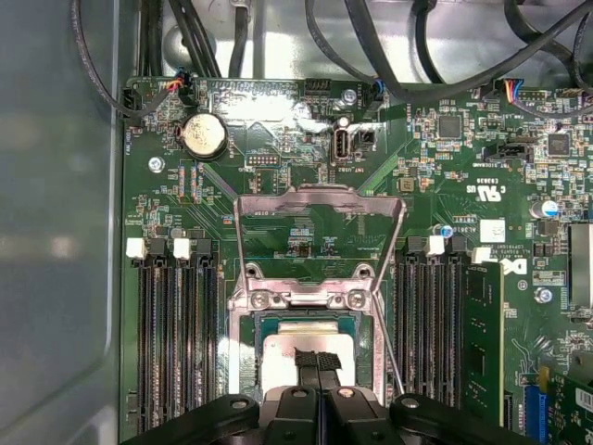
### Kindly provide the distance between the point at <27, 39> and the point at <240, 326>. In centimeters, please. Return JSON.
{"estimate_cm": 13.7}

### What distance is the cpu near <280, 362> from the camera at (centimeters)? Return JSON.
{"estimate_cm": 16.8}

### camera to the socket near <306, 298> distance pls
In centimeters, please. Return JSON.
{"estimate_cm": 17.5}

